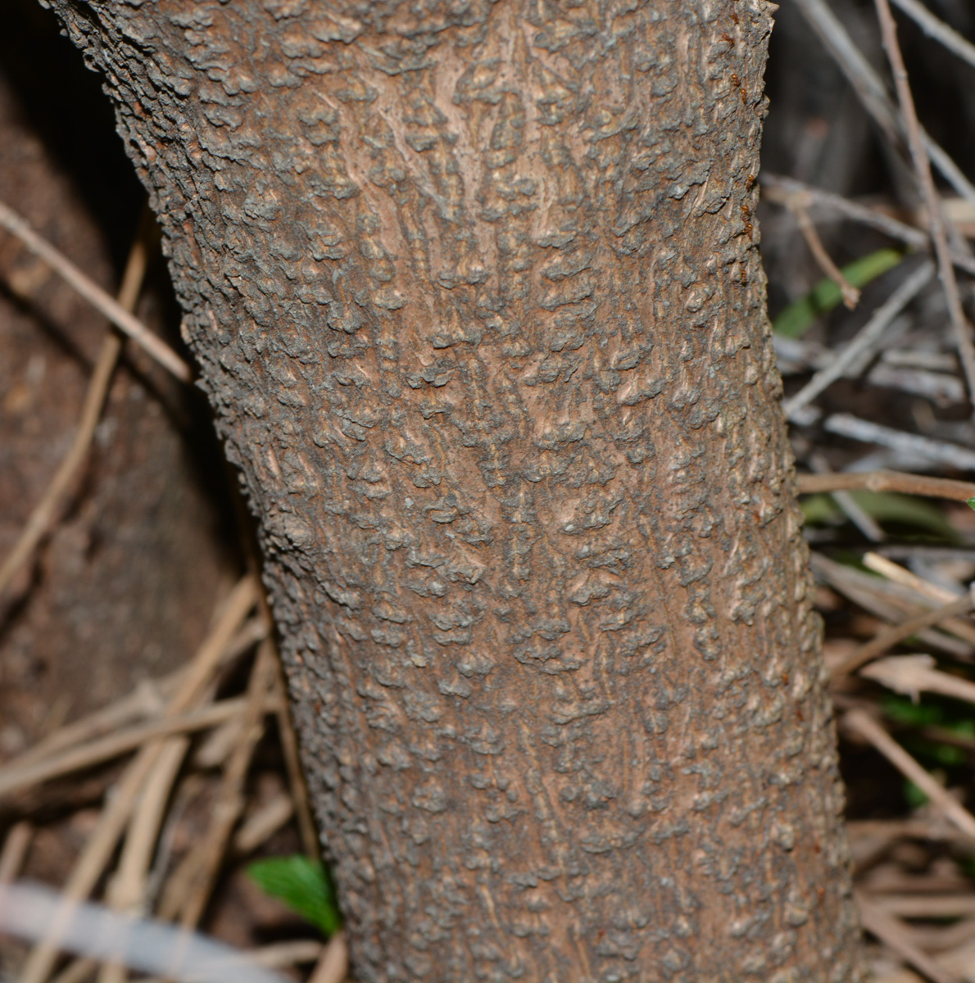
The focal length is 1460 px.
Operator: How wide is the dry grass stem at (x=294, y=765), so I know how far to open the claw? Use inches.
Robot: My estimate is 0.1 inches.
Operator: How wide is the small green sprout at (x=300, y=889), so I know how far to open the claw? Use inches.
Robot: My estimate is 0.4 inches.
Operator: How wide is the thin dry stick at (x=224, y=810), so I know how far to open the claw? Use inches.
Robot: My estimate is 0.2 inches.
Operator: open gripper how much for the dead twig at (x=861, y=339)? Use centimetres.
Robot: Roughly 0.4 centimetres.
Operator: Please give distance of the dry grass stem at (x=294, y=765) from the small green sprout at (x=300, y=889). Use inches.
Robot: approx 0.9 inches
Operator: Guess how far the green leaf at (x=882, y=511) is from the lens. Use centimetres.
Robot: It's 32.4 centimetres away.
